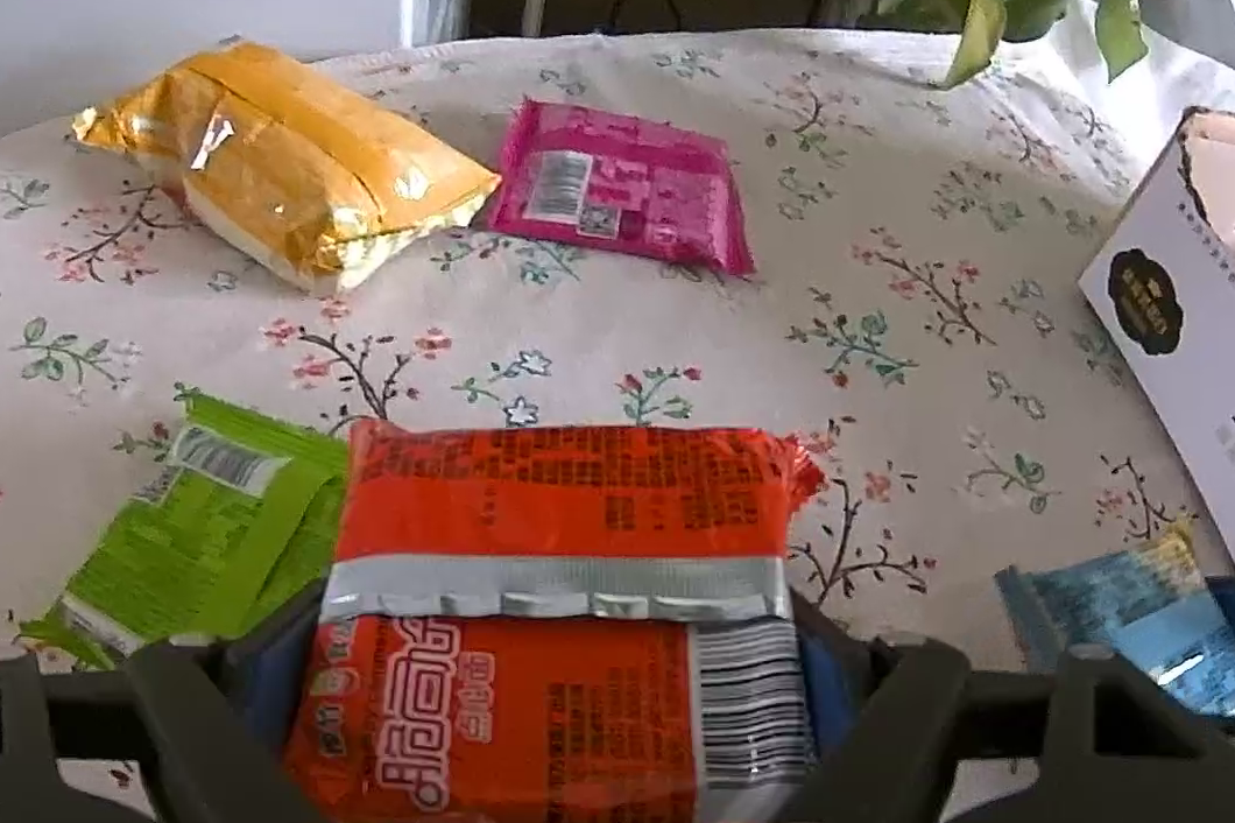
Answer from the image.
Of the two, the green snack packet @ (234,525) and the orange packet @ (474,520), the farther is the green snack packet.
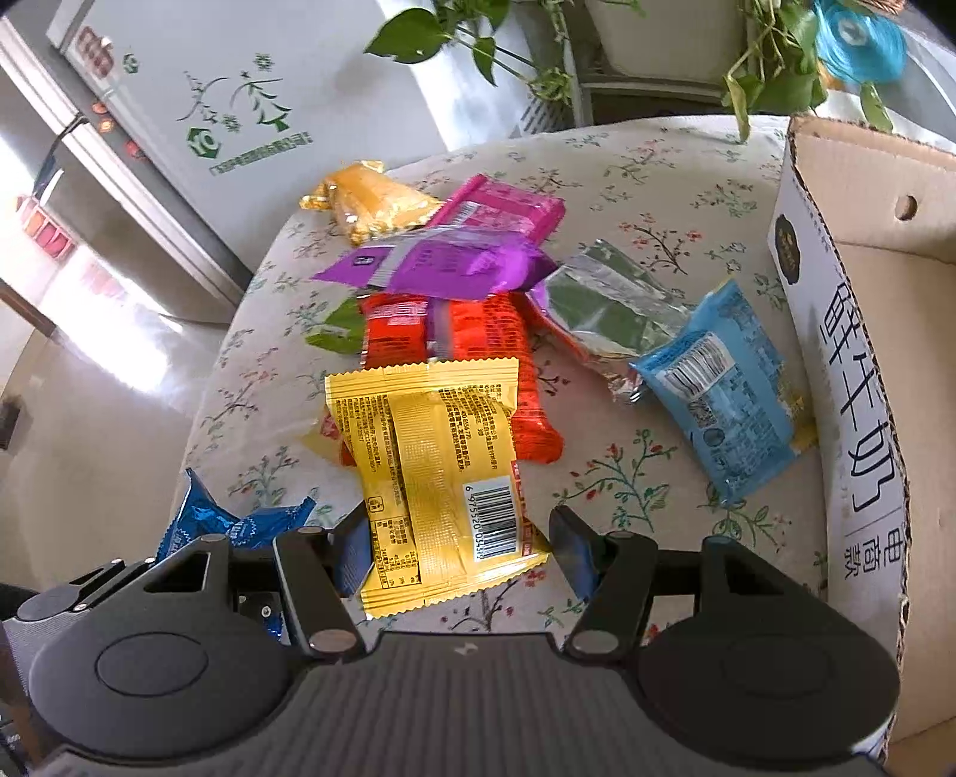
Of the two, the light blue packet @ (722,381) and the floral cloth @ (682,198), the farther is the floral cloth.
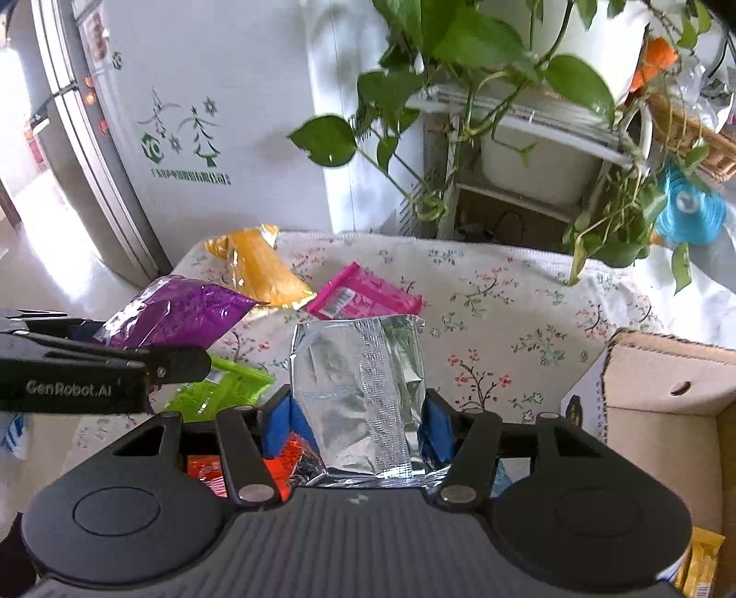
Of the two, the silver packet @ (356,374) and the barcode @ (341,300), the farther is the barcode.
